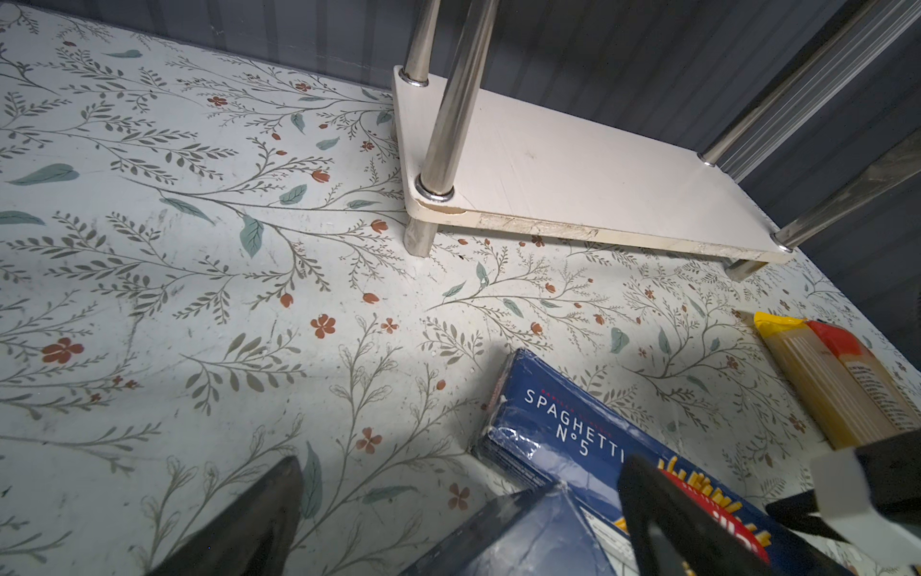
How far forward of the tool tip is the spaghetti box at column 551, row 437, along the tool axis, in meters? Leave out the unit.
0.073

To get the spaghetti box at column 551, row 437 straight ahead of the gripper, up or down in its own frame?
down

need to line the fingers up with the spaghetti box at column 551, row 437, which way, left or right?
right

